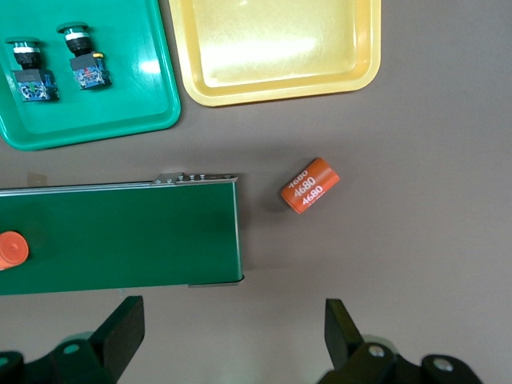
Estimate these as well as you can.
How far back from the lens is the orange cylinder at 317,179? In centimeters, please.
Estimated at 44.7 centimeters.
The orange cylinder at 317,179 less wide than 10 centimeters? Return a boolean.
True
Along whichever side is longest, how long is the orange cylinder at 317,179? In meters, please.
0.081 meters, roughly.
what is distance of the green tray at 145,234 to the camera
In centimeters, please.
The camera is 42.2 centimeters from the green tray at 145,234.
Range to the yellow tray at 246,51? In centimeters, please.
Somewhere near 42.5 centimeters.
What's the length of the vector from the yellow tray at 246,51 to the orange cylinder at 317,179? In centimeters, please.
About 20.4 centimeters.
